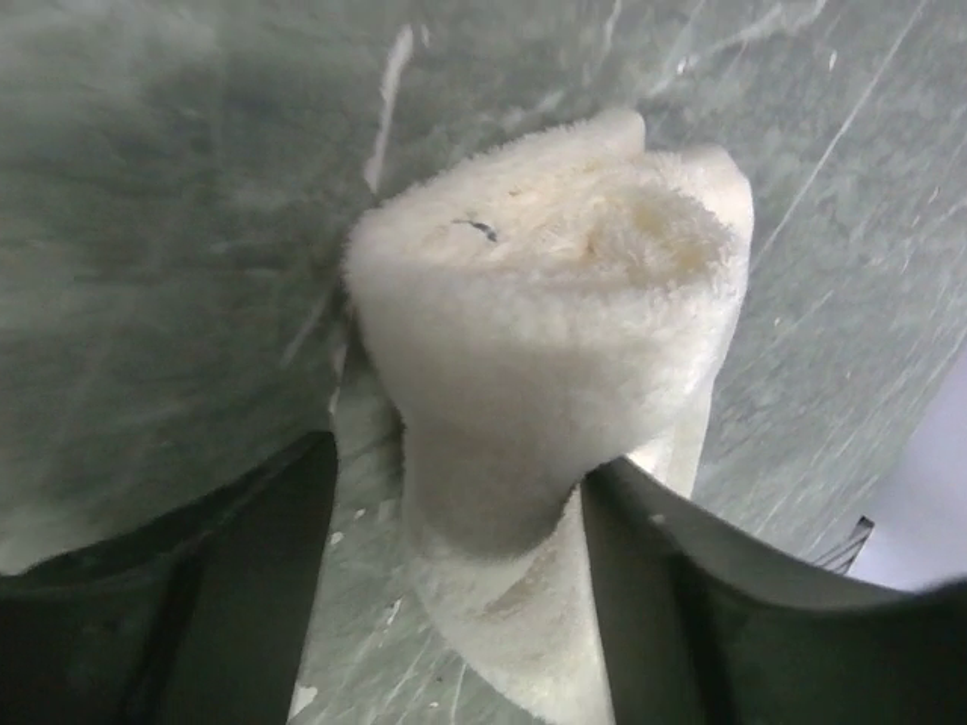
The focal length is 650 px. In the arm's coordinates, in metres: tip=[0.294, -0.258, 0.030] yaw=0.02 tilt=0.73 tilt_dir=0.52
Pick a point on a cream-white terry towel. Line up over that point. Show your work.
Cream-white terry towel: at (544, 271)
Spot straight below the gripper: (456, 443)
Gap right in the image ≈ 0.011 m
Gap up in the image ≈ 0.045 m
Image right, in the arm's axes = (cos(yaw), sin(yaw)) = (cos(0.02), sin(0.02)) = (1.000, 0.020)
Image up, in the arm's axes = (-sin(yaw), cos(yaw)) = (-0.020, 1.000)
Move = gap right × image right + gap up × image up = 0.011 × (1.000, 0.020) + 0.045 × (-0.020, 1.000) = (0.010, 0.045) m
New position = tip + move = (0.294, -0.258) + (0.010, 0.045) = (0.304, -0.213) m
Length of the move = √(0.010² + 0.045²) = 0.046 m
Already lined up (within 0.02 m)? 0.046 ≥ 0.02, so no
